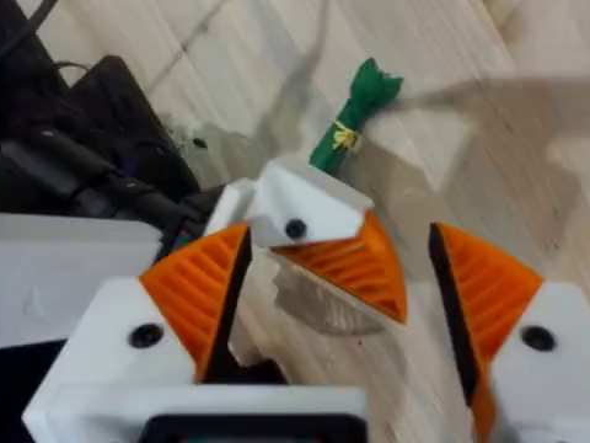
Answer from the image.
### Which of the surface at 309,288 or the surface at 556,339 is the shorter distance from the camera?
A) the surface at 309,288
B) the surface at 556,339
B

### In three-dimensional space, how far apart are the white holder at pixel 299,203 and the green vegetable at pixel 350,115?
A) 37 cm
B) 17 cm
C) 80 cm
D) 176 cm
B

### Find the distance between the green vegetable at pixel 350,115 and the camera.
A) 35 cm
B) 18 cm
C) 66 cm
D) 10 cm
A

### Next: depth of the surface at 507,153 minus depth of the surface at 65,331.
A) 13 cm
B) 26 cm
A

